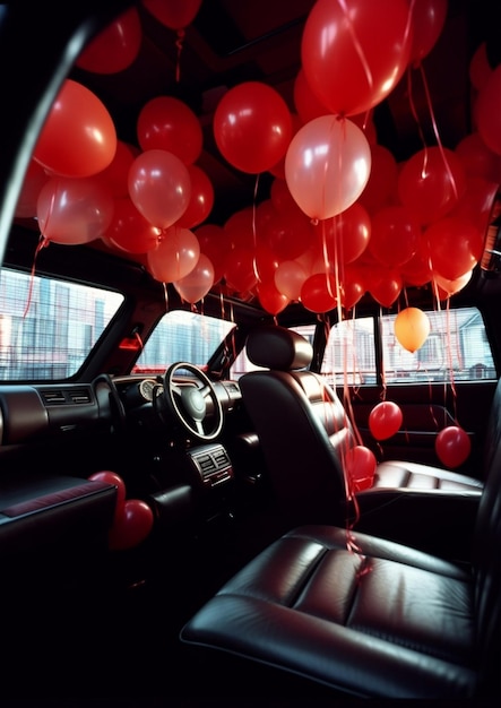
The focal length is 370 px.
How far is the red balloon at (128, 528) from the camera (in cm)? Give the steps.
Edges: (129, 499), (129, 549)
Physical span ≈ 26.0 cm
Apparent span = 549 - 499 = 50 px
Distance from the camera = focal length × physical span / apparent span = 370 × 26.0 / 50 = 192.4 cm
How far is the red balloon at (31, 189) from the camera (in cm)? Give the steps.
Edges: (40, 165), (23, 218)
Physical span ≈ 22.4 cm
Apparent span = √((40 - 23)² + (218 - 165)²) = 56 px
Distance from the camera = focal length × physical span / apparent span = 370 × 22.4 / 56 = 148.0 cm
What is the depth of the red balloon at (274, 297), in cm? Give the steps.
Edges: (258, 284), (282, 311)
Physical span ≈ 26.1 cm
Apparent span = √((282 - 258)² + (311 - 284)²) = 36 px
Distance from the camera = focal length × physical span / apparent span = 370 × 26.1 / 36 = 268.2 cm
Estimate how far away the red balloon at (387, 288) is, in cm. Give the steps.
Edges: (385, 268), (385, 307)
Physical span ≈ 25.6 cm
Apparent span = 307 - 268 = 39 px
Distance from the camera = focal length × physical span / apparent span = 370 × 25.6 / 39 = 242.9 cm
